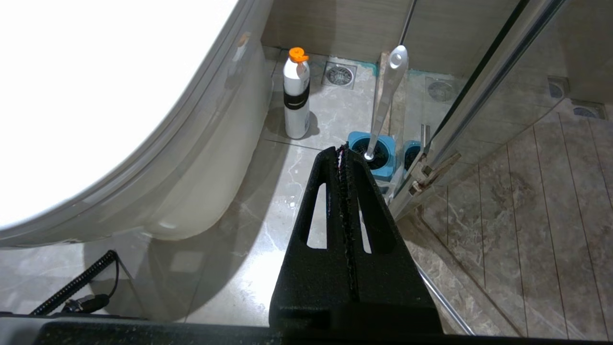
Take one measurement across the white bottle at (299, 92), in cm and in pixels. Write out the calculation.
Real size ≈ 5.4 cm
Endpoints: (284, 92), (308, 92)
Apparent size = 308 − 284 = 24 px
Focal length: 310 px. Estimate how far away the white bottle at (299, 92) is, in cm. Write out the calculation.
Distance = focal length × real size ÷ apparent size = 310 × 5.4 ÷ 24 = 69.8 cm
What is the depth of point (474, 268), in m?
0.66
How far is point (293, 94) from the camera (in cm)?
68.0
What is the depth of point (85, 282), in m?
0.66
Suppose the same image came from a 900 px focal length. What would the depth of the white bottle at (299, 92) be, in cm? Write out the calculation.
Distance = focal length × real size ÷ apparent size = 900 × 5.4 ÷ 24 = 202.5 cm
